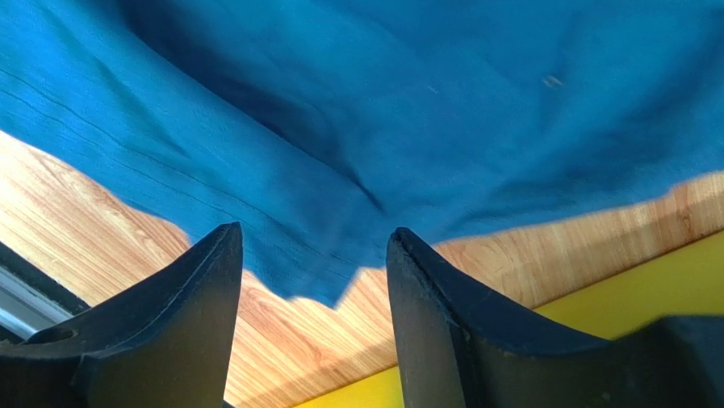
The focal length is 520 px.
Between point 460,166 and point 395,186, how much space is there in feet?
0.08

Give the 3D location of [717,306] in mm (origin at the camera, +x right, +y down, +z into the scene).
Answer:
(133, 38, 209)

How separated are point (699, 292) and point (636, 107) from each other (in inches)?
3.18

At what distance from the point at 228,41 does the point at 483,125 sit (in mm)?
94

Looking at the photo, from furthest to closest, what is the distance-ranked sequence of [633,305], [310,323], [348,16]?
1. [310,323]
2. [633,305]
3. [348,16]

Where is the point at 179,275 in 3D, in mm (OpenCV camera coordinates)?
(-37, 14, 102)

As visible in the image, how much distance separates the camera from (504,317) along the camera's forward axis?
8.6cm

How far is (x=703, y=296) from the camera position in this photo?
0.704ft

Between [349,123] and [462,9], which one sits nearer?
[462,9]

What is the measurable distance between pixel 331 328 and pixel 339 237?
0.07 metres

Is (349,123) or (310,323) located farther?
(310,323)

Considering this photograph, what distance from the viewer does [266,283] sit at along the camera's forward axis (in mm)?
239

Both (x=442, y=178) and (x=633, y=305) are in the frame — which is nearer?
(x=442, y=178)

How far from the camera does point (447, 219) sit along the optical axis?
21.7cm

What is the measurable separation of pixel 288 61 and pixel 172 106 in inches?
1.75

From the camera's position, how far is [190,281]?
99mm

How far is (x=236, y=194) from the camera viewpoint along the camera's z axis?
204 millimetres

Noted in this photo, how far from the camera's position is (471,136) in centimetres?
19.3

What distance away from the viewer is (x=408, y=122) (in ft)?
0.62

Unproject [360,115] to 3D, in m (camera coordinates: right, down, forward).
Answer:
(-0.001, -0.032, 0.185)

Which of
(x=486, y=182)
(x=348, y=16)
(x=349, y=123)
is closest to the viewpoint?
(x=348, y=16)

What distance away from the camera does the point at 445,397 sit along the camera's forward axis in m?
0.09

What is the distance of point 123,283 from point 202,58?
0.13 meters
